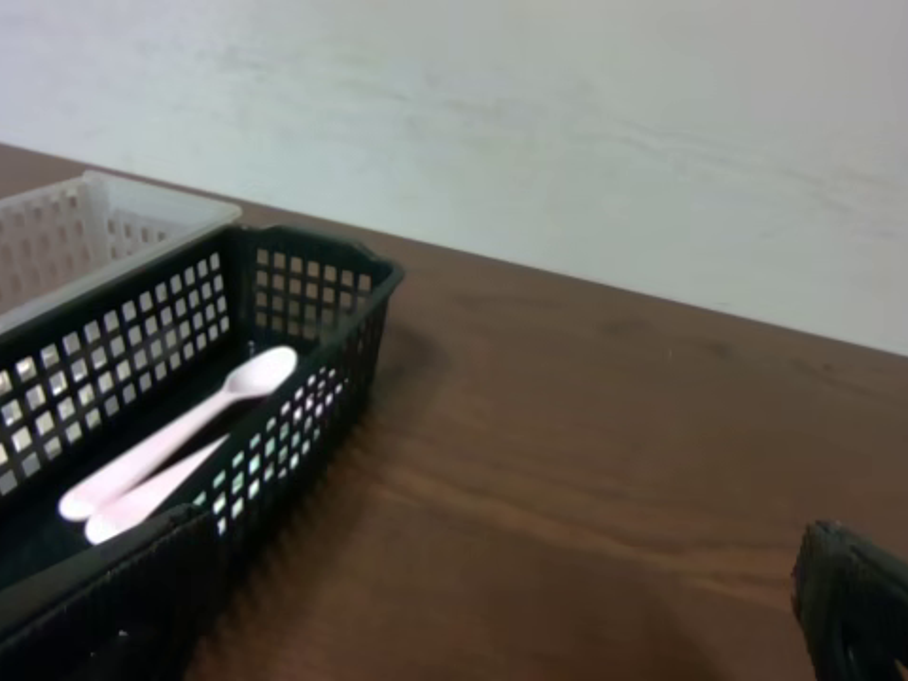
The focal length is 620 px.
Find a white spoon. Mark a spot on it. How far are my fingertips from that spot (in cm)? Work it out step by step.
Where the fingertips would meet: pixel (502, 563), depth ≈ 9.5 cm
White spoon: pixel (82, 494), depth ≈ 26.9 cm
Forward = object depth − fingertip depth = 26.9 − 9.5 = 17.4 cm
Right of the fingertips ≈ -18.6 cm
Down from the fingertips ≈ 3.4 cm
Total distance = √(forward² + right² + down²) = √(17.4² + (-18.6)² + 3.4²) = 25.7 cm
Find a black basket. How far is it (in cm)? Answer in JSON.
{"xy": [27, 409], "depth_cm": 26.8}
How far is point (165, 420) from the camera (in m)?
0.34
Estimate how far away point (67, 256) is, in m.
0.40
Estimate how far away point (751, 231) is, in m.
0.54
